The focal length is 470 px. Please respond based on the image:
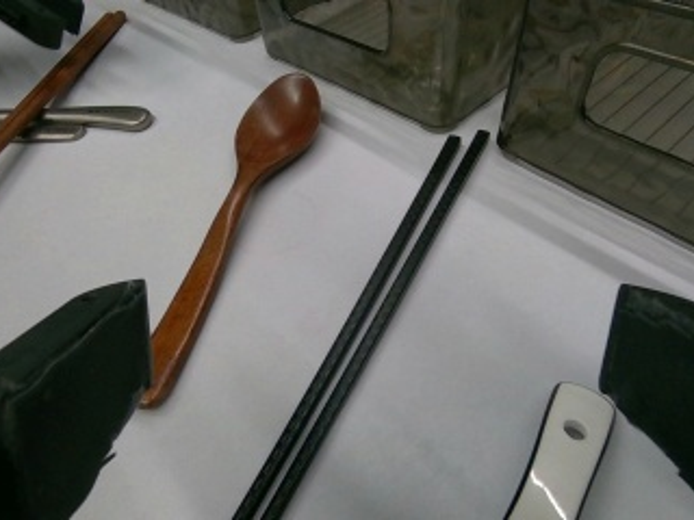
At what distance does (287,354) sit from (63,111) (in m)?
0.22

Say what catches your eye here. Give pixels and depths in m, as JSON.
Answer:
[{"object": "white spoon handle", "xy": [562, 456], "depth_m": 0.129}, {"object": "brown wooden spoon", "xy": [237, 196], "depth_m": 0.205}]

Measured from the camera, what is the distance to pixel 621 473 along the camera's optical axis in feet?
0.44

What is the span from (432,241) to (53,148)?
8.84 inches

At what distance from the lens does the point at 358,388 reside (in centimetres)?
15.6

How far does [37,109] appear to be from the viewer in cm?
27.6

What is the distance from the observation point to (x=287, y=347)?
6.62 inches

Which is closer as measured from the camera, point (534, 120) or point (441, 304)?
point (441, 304)

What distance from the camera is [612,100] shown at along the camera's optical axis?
233mm

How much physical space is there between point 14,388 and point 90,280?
16.3 centimetres

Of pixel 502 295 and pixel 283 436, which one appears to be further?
pixel 502 295

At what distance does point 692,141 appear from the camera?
0.21 m

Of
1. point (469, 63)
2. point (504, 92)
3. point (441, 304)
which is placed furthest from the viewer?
point (504, 92)

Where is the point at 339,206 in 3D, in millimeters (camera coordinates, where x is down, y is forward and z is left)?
(-24, 211, 4)

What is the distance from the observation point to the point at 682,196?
0.565ft

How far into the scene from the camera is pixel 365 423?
0.485 ft

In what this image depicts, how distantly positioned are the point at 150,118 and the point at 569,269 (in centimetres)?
23.3

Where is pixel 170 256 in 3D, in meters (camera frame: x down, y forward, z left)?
(-0.001, 0.201, 0.077)
